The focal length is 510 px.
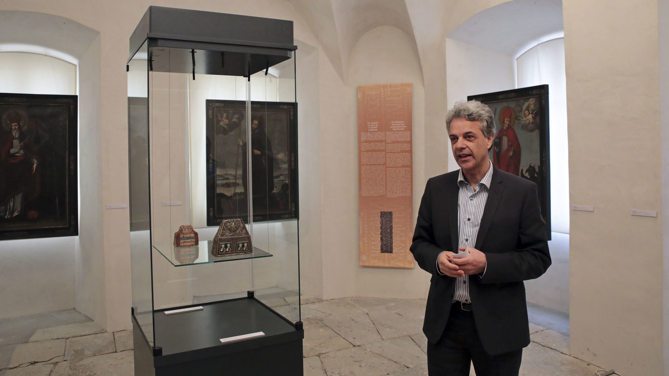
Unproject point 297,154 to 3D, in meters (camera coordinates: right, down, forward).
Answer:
(-0.20, -0.18, 2.81)

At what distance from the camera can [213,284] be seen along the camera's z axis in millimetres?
2970

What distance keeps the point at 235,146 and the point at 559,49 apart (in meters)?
5.47

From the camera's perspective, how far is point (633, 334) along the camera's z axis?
4391mm

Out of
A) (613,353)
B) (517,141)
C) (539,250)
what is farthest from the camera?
(517,141)

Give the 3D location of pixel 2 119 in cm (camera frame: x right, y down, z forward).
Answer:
(-414, -86, 655)

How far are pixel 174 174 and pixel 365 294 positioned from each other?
17.7ft

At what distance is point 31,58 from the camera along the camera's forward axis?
7.03m

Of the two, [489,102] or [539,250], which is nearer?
[539,250]

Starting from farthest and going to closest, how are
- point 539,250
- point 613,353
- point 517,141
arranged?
point 517,141, point 613,353, point 539,250

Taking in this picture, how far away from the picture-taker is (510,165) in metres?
6.30

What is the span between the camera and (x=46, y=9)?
5.85m

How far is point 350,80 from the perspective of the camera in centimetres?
770

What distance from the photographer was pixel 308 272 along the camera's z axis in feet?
25.5

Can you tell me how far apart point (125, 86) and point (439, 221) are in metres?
4.90

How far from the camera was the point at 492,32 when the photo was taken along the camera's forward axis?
21.9 feet

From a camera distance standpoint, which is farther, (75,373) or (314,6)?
(314,6)

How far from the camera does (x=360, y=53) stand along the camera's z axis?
7709 mm

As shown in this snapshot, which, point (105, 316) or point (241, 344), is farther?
point (105, 316)

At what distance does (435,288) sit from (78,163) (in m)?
6.09

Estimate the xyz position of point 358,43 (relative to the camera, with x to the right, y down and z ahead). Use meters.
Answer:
(0.36, -2.16, 7.73)

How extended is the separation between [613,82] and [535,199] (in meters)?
2.76

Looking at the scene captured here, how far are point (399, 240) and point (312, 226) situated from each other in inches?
51.9
